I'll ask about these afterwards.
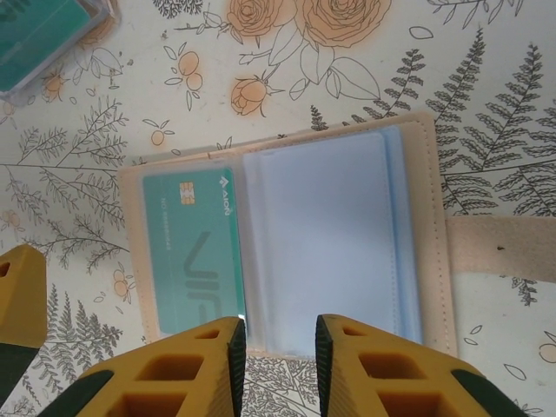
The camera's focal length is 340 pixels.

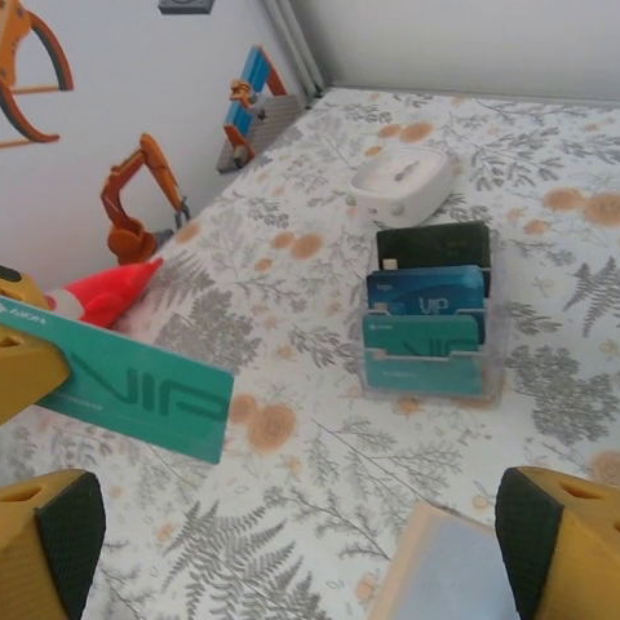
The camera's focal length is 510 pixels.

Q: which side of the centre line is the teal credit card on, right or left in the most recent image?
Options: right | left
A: left
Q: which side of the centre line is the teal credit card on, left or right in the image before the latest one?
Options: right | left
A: left
